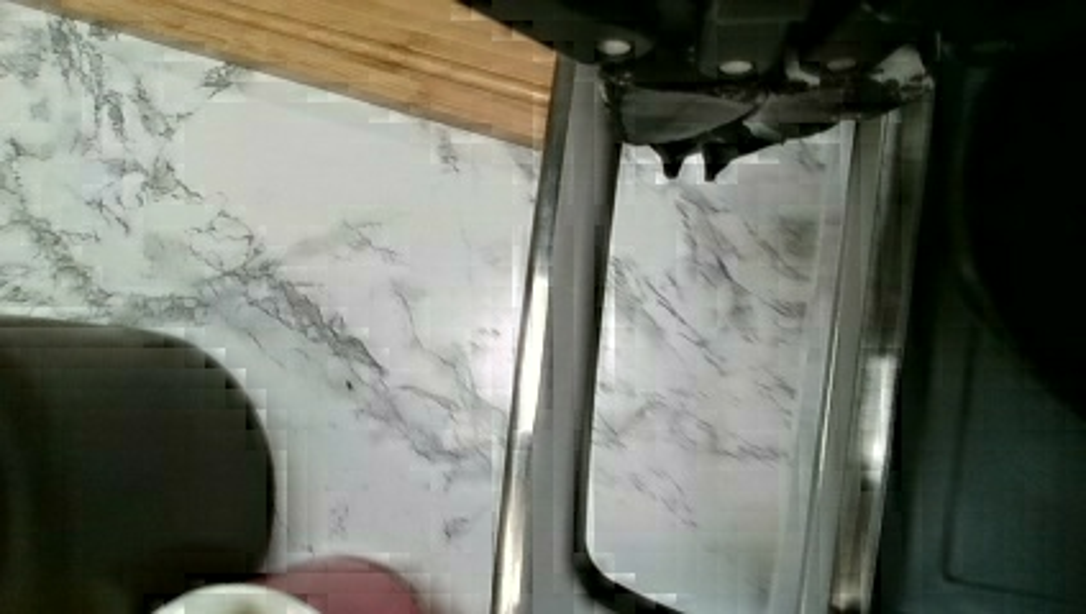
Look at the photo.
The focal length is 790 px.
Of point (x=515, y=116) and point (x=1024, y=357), point (x=515, y=116) is lower.
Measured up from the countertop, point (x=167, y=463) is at 0.066 meters.
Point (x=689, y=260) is 0.000 meters above the countertop.
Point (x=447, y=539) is 0.000 meters above the countertop.
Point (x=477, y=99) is 0.020 meters above the countertop.
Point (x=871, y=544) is 0.047 meters above the countertop.
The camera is 0.354 meters above the countertop.
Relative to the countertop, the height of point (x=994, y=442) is 0.040 meters.
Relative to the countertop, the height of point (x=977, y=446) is 0.040 meters.
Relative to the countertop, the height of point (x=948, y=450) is 0.040 meters.
